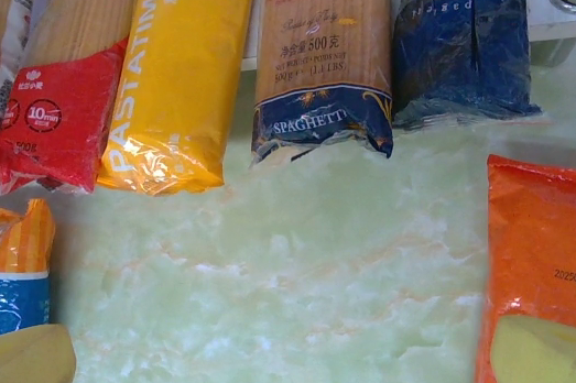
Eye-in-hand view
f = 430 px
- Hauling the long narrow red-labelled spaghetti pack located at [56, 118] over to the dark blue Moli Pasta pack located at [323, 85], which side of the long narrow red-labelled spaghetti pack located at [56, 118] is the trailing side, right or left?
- Left.
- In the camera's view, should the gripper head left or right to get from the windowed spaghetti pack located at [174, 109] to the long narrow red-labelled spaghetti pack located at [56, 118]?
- Left.
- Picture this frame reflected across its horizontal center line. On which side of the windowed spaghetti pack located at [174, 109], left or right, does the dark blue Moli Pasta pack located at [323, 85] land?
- Right.
